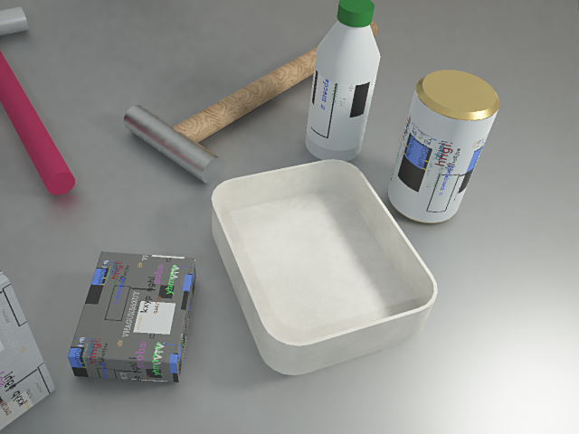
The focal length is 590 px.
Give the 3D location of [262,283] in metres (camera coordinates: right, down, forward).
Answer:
(-0.021, 0.053, 0.465)

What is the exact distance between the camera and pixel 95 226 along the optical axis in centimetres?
49.6

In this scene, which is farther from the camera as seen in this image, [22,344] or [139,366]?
[139,366]

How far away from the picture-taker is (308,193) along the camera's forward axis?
1.770 ft

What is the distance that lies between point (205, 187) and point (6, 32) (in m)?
0.34

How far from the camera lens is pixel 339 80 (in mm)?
512

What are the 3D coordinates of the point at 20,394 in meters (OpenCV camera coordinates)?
(-0.168, 0.111, 0.367)

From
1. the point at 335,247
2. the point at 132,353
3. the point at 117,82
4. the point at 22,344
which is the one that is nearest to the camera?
the point at 22,344

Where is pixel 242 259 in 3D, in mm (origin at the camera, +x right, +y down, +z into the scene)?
(-39, 34, 480)

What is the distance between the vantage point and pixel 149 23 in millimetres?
736

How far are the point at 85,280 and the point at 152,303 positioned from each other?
0.07 m

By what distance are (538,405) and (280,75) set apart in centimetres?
40.4

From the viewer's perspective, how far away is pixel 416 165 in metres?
0.49

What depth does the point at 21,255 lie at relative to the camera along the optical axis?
1.539 feet

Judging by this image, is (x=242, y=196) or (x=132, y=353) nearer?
(x=132, y=353)

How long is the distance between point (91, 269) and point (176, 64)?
304mm

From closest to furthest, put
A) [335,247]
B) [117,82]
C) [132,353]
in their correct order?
1. [132,353]
2. [335,247]
3. [117,82]

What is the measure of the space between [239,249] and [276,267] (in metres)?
0.04

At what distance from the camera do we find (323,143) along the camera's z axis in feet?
1.85

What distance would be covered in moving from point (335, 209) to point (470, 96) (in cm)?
15.0

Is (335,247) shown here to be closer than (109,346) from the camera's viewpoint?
No

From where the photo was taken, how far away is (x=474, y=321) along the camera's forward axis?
1.507 feet

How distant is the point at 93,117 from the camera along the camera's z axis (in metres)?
0.60
